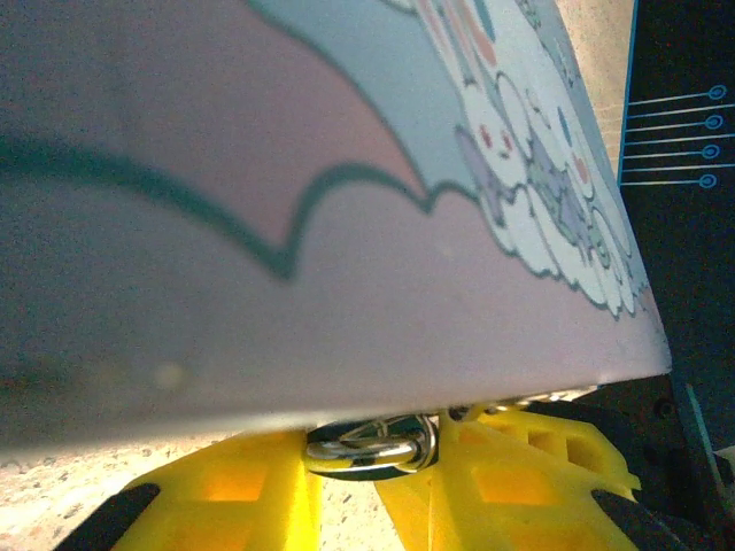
how about point [39, 472], is it farther than 5cm from the camera
Yes or no?
Answer: yes
Which is more close to camera, point [557, 416] or point [671, 300]?
Answer: point [557, 416]
How much distance separates the camera from point [658, 44]? Report lengths in cm. Number only.
Answer: 60
Order point [592, 68] and point [728, 344] by distance to the camera: which is closest?
Answer: point [592, 68]
Compute the norm of the vector from point [479, 426] to point [728, 344]. Report lengths in cm. Number only.
Answer: 62
In the actual world, point [557, 416] is how far from point [592, 68]? Report lengths in cm. Number only.
Answer: 43
